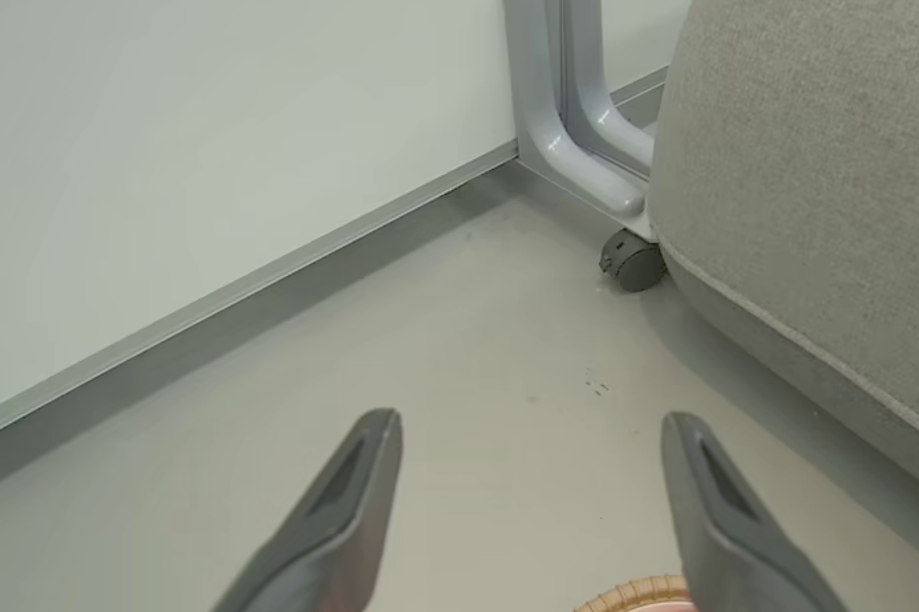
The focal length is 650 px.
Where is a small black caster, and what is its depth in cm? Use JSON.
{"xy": [631, 262], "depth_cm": 58.9}
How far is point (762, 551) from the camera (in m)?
0.078
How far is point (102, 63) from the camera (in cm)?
39.7
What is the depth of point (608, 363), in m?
0.561
